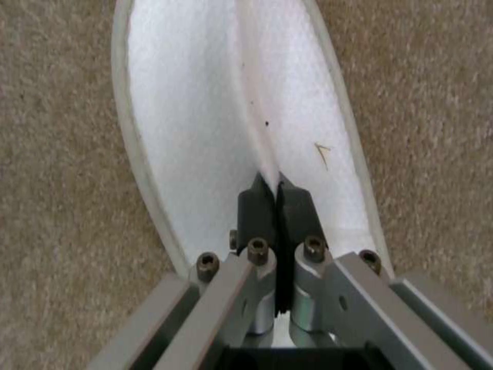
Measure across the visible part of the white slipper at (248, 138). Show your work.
Physical span ≈ 12.5 cm
Opposite edges: (132, 168), (351, 113)
Span in the image = √((351 − 132)² + (168 − 113)²) = 226 px
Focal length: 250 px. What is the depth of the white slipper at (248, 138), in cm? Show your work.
Distance from the camera = focal length × physical span / span in the image = 250 × 12.5 / 226 = 13.8 cm
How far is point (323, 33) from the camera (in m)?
0.14
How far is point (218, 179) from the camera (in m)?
0.14
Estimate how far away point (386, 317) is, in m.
0.06
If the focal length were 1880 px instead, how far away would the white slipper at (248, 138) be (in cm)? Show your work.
Distance from the camera = focal length × physical span / span in the image = 1880 × 12.5 / 226 = 104.0 cm
